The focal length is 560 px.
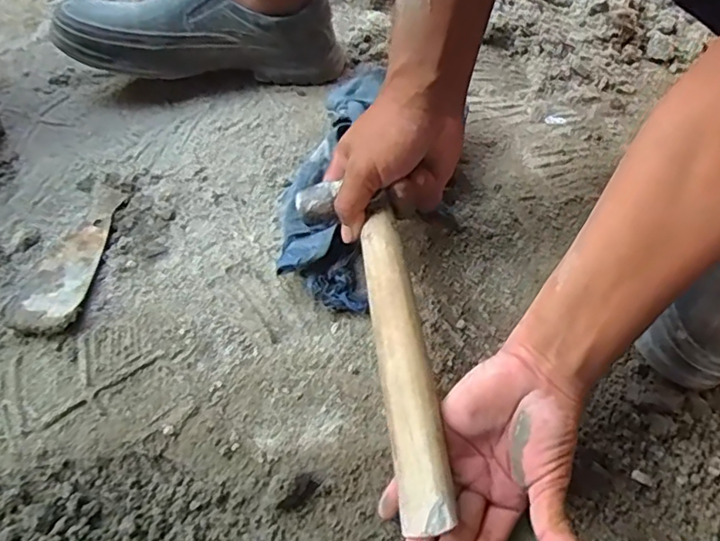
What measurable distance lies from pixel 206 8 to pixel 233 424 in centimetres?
38.8

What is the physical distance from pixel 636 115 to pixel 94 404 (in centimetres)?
56.5

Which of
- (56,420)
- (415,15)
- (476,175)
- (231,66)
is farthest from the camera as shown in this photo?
(231,66)

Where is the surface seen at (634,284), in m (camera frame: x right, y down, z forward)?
(0.150, 0.008, 0.296)

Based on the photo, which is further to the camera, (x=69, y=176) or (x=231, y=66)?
(x=231, y=66)

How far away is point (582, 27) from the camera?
0.67 metres

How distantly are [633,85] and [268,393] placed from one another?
532 mm

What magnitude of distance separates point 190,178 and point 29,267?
0.14 meters

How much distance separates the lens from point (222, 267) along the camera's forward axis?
1.515ft

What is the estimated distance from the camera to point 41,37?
0.68 m

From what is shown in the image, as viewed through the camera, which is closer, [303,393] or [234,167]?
[303,393]

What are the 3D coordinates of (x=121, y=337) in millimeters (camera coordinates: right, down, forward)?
(-170, 48, 424)

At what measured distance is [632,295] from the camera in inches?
11.76

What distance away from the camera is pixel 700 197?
0.27 meters

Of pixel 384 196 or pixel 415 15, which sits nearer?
pixel 415 15

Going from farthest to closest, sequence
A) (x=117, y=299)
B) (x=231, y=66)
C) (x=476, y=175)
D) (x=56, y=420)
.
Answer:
(x=231, y=66) → (x=476, y=175) → (x=117, y=299) → (x=56, y=420)

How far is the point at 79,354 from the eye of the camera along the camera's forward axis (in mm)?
417

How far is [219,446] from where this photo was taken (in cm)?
38.1

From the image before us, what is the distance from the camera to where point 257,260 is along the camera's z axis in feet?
1.52

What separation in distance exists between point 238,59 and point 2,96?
0.24 meters

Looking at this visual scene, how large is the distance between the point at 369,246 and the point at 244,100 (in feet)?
0.91

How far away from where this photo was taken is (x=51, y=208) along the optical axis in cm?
50.1

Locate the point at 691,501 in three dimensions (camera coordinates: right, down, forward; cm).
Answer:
(22.9, 15.9, 37.0)
